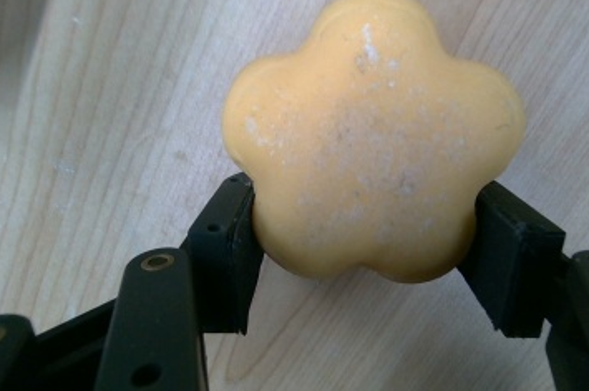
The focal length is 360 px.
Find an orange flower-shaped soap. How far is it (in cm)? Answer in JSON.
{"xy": [375, 125], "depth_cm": 6.7}
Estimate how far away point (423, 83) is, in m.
0.066
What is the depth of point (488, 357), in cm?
11.7
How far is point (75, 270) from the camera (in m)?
0.119
